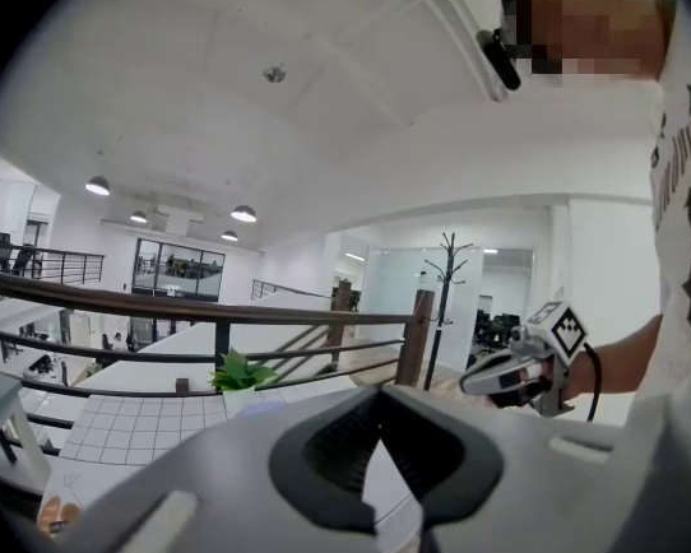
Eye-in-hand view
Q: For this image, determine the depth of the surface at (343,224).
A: 303 cm
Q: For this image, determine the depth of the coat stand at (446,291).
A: 133 cm
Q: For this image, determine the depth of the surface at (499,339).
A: 373 cm
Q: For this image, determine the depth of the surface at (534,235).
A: 228 cm
